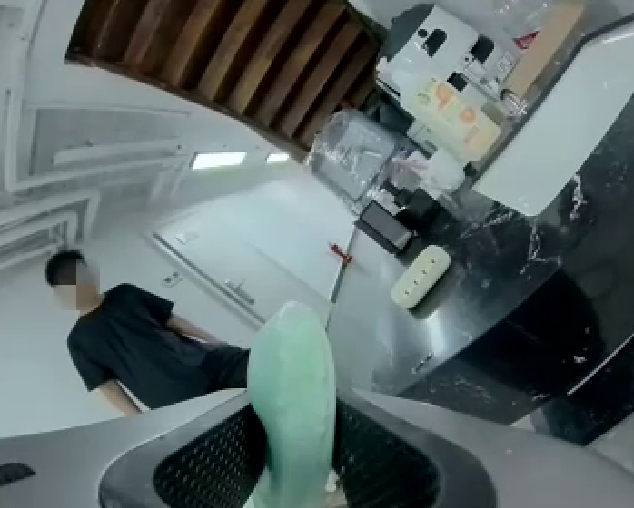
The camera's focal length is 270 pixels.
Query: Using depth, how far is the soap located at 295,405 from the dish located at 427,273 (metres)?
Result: 0.34 m
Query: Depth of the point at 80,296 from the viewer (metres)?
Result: 0.91 m
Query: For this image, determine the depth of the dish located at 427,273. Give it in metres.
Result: 0.38 m
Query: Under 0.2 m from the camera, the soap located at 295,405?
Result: yes
